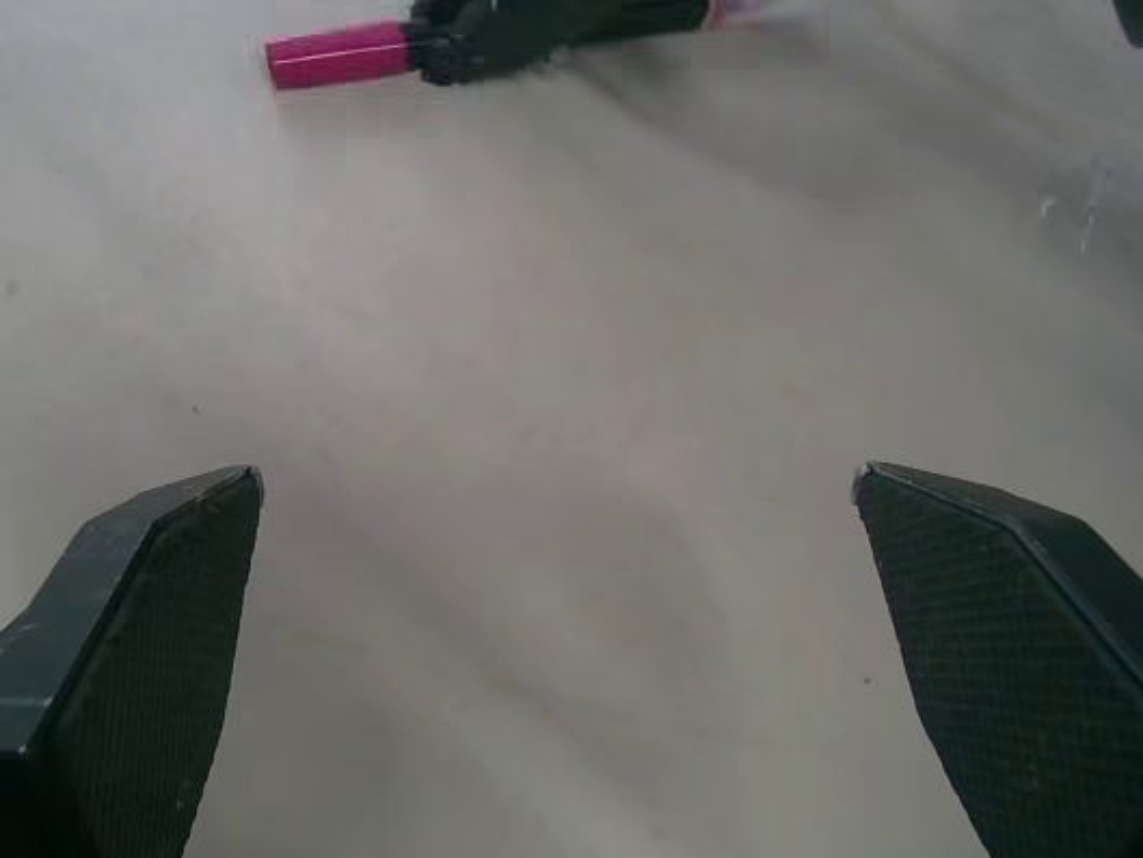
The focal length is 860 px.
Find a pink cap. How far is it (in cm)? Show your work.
Pixel: (340, 57)
Endpoints: (265, 69), (410, 44)
Size in the image = sqrt((410 - 265)^2 + (69 - 44)^2) = 147 px
True size ≈ 3.2 cm
Depth = focal length * true size / size in the image = 860 * 3.2 / 147 = 18.7 cm
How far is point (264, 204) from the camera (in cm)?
16.7
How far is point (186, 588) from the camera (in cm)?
7.6
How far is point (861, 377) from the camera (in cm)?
17.4
